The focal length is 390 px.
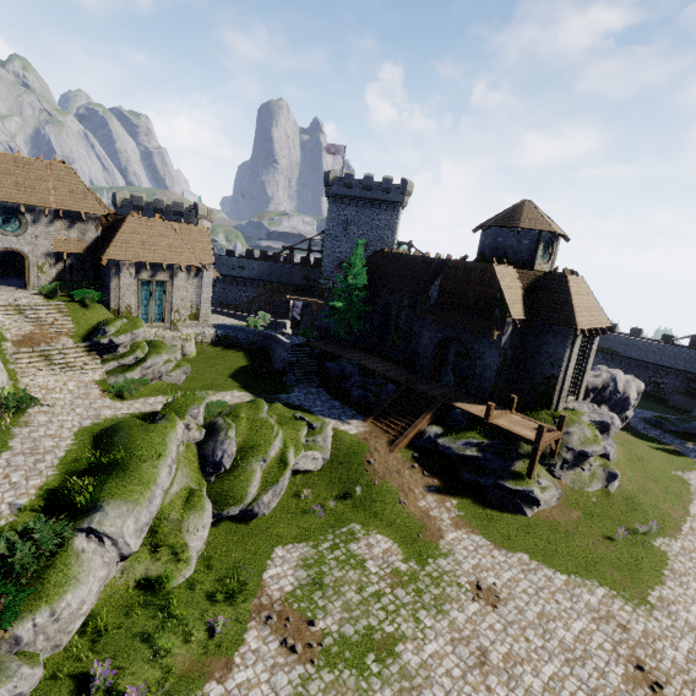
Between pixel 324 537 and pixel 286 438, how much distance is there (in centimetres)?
564

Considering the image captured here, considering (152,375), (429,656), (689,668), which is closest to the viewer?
(429,656)

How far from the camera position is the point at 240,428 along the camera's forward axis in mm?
21293

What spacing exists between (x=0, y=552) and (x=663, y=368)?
63.3 m

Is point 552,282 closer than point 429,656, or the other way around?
point 429,656

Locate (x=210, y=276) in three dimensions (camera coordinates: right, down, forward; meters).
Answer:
(-12.84, -6.72, 35.80)

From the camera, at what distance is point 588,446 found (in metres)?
24.4

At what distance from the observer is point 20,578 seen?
11.1m

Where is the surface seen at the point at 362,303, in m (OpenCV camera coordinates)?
(1.36, -4.50, 38.71)

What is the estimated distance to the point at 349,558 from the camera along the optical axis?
56.1ft

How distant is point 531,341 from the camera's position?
89.0 ft

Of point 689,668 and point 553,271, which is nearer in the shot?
point 689,668

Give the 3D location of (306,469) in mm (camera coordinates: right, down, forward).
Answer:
(-2299, 6709, 22001)

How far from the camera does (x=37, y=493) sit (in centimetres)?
1399

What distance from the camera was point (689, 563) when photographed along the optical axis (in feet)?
66.9

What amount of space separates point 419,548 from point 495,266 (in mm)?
17410

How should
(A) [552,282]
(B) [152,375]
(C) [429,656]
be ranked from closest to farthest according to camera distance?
(C) [429,656], (B) [152,375], (A) [552,282]

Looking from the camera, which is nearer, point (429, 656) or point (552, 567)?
point (429, 656)

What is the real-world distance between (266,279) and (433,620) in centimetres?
4849

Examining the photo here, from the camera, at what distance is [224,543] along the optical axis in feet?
55.1

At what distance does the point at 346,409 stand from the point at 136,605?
16409 millimetres

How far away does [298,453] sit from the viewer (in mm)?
21251

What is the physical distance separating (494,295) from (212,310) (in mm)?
32591
